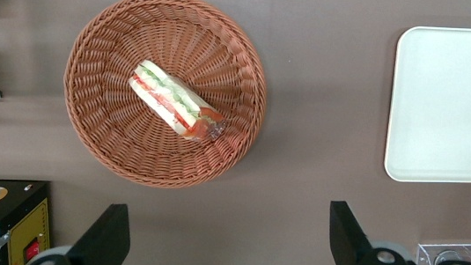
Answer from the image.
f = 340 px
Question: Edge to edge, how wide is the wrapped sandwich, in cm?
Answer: approx. 5.2 centimeters

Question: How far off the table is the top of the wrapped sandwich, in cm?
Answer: approx. 12.3 centimeters

